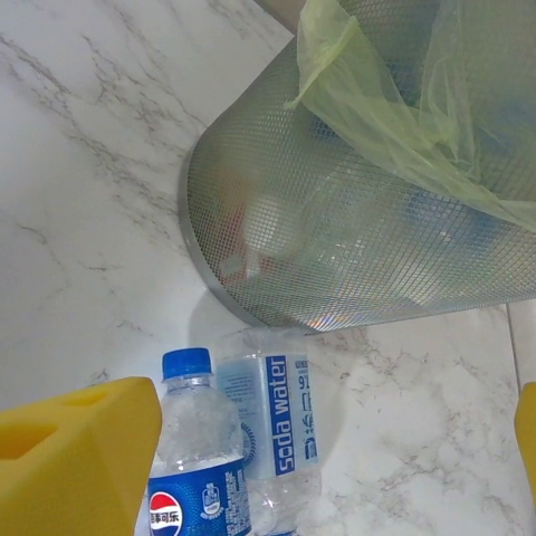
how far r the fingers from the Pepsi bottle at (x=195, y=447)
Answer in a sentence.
The Pepsi bottle at (x=195, y=447) sits 19.5 cm from the gripper's fingertips.
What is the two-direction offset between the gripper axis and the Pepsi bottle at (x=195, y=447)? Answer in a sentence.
The alignment correction needed for the Pepsi bottle at (x=195, y=447) in the gripper's own frame is 8.3 cm left and 14.5 cm down.
